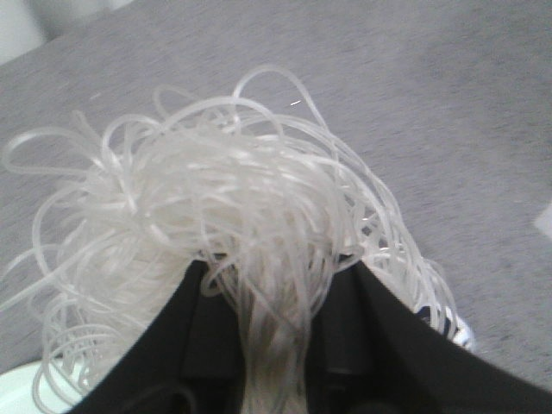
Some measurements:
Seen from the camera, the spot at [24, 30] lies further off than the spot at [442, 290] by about 0.09 meters.
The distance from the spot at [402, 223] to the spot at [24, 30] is 0.44 meters.
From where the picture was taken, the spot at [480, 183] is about 0.42 meters away.
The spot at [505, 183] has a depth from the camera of 0.42 meters.
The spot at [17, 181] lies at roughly 0.40 meters from the camera.
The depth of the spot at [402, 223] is 0.39 meters.
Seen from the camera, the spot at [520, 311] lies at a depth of 0.36 meters.
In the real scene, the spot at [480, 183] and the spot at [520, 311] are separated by 0.13 meters, point to point.
